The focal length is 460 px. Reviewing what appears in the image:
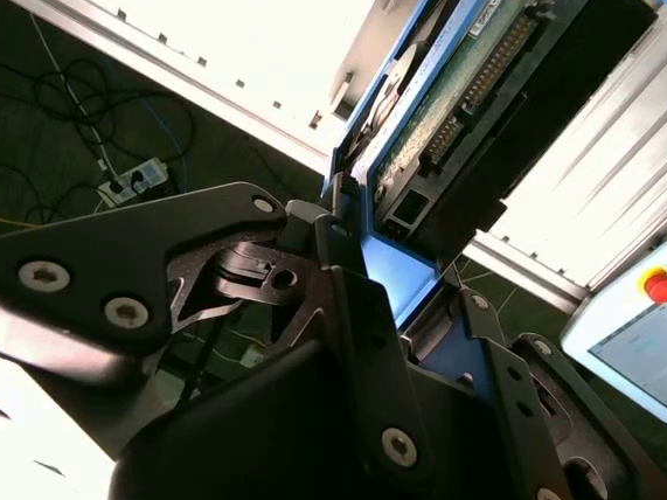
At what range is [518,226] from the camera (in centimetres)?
48.7

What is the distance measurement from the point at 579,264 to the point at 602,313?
2.27 inches

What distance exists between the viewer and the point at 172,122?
4.241ft

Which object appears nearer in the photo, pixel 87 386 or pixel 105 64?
pixel 87 386

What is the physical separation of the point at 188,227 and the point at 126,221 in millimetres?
12

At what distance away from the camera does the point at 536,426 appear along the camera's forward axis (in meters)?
0.086

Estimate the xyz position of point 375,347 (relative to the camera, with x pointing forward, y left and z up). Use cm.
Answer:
(8.3, -0.8, -1.7)

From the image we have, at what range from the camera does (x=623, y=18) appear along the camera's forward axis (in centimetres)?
10.1

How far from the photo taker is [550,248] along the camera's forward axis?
1.631 feet

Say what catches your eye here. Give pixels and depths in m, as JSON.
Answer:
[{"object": "control tablet", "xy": [658, 330], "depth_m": 0.497}, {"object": "red button", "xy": [660, 285], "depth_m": 0.448}]

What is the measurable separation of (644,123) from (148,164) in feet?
4.071

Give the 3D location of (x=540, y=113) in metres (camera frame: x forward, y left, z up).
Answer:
(0.112, -0.051, 0.033)

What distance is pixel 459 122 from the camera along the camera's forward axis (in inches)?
4.72

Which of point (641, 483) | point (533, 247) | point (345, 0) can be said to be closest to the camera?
point (641, 483)

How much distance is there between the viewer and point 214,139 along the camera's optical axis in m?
1.310

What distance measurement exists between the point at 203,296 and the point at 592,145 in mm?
448

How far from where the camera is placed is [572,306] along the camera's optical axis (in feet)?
1.744

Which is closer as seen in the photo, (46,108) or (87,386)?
(87,386)
